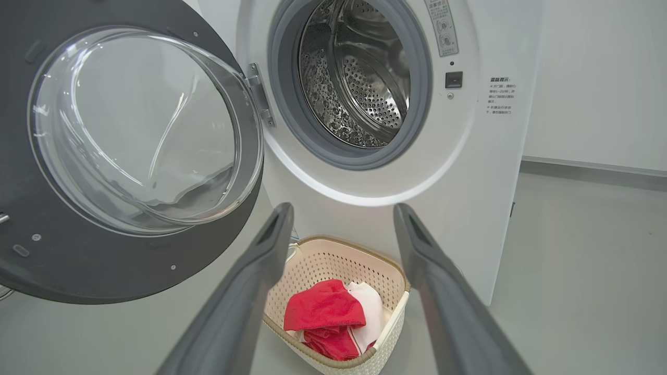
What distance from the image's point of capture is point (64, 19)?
0.824ft

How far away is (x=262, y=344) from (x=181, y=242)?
30.3 cm

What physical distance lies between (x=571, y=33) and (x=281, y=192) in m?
0.85

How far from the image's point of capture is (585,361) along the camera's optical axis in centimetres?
40.8

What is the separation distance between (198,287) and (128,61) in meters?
0.61

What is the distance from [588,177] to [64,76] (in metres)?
1.24

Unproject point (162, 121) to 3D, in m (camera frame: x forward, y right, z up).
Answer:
(0.340, -0.230, 0.117)

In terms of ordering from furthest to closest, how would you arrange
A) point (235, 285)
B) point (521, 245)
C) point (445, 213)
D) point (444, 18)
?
point (521, 245), point (445, 213), point (444, 18), point (235, 285)

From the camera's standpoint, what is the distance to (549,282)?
0.54 metres

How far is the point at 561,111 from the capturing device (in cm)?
70.9

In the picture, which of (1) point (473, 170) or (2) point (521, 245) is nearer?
(1) point (473, 170)

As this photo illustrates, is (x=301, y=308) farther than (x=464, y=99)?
Yes

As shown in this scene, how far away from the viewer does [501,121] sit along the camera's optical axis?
1.045 ft

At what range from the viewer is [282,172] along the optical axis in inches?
24.61

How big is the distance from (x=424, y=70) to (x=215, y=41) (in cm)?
33.3

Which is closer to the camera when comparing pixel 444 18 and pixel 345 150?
pixel 444 18

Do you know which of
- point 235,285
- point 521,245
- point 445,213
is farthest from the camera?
point 521,245

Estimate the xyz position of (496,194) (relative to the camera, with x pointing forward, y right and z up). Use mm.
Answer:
(372, 242, 20)

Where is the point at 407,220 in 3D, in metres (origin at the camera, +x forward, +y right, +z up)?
(0.101, 0.030, -0.005)

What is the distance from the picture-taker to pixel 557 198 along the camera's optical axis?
29.59 inches

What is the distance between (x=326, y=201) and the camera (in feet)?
1.94

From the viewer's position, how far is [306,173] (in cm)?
60.1

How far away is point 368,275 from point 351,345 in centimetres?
15.1
